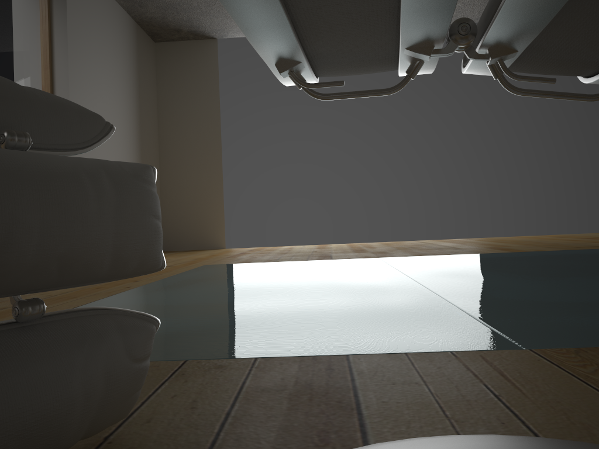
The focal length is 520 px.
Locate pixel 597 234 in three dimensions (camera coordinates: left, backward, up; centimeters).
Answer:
(-314, -546, -27)

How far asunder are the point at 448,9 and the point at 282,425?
1.52 ft

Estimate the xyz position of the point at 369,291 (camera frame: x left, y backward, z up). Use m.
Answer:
(-0.23, -1.68, -0.27)

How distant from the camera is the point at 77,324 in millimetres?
515

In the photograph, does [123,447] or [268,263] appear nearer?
[123,447]

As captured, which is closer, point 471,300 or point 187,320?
point 187,320

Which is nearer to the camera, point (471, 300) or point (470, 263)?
point (471, 300)

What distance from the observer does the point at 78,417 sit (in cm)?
47

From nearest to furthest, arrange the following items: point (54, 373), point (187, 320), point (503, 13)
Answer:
point (503, 13) → point (54, 373) → point (187, 320)

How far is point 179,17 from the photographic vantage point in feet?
17.7

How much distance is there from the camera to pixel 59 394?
17.7 inches

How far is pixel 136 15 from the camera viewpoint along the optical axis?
5299 millimetres

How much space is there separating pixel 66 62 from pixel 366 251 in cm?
272

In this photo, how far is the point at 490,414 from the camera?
0.59 m

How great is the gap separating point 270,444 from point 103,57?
470cm

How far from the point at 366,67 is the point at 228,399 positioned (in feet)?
1.51

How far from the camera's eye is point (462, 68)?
1.56 ft

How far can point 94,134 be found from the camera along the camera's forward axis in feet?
1.95

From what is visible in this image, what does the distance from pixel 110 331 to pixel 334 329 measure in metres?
0.64

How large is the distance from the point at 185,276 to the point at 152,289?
1.66 ft

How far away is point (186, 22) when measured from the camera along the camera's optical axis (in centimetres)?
554

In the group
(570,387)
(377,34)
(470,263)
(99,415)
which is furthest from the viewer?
(470,263)

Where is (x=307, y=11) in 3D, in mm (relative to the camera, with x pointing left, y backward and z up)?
(-5, -318, 121)
